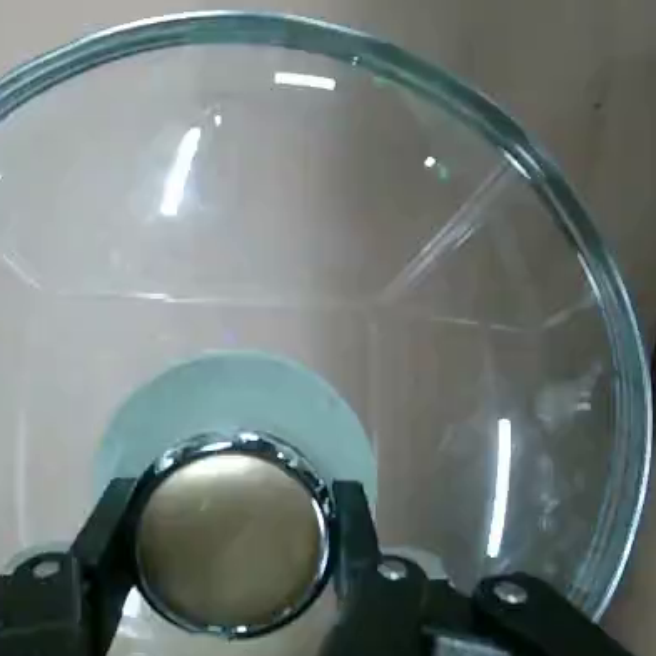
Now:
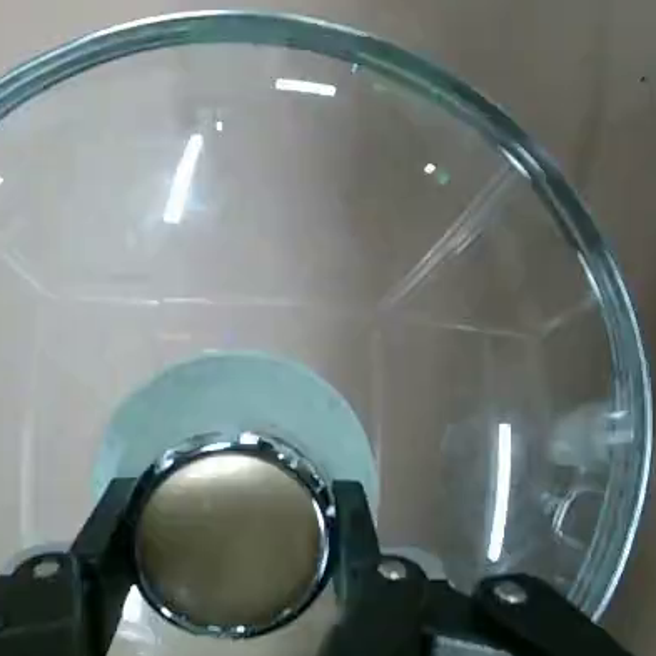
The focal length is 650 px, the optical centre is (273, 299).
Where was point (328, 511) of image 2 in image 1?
moved
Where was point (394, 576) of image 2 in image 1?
on the gripper
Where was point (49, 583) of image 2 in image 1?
on the gripper
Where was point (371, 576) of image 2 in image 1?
on the gripper
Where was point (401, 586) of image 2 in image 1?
on the gripper
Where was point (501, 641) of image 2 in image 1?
on the gripper
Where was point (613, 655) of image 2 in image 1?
on the gripper
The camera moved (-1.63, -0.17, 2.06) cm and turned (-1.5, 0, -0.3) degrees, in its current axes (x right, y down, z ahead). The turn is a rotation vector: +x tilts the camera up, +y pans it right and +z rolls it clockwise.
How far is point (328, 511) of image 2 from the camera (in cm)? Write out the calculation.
Match in image 1: it moved, so can't triangulate
Depth by eye ≈ 12.9 cm
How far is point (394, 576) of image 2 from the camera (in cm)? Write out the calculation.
Match in image 1: it moves with the camera, so can't triangulate
Depth by eye ≈ 10.3 cm
